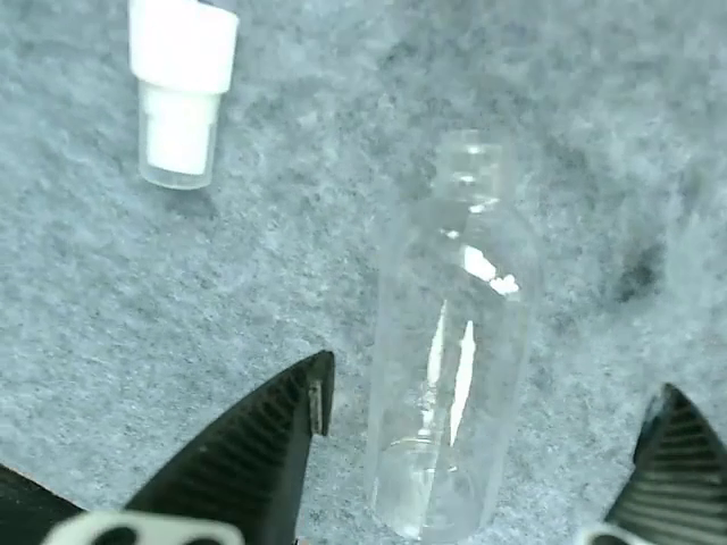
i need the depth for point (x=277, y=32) 12.6 centimeters
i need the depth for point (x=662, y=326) 15.7 centimeters
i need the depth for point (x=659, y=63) 12.6 centimeters
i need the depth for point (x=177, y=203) 14.6 centimeters
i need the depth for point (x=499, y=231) 14.5 centimeters
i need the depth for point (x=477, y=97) 13.1 centimeters
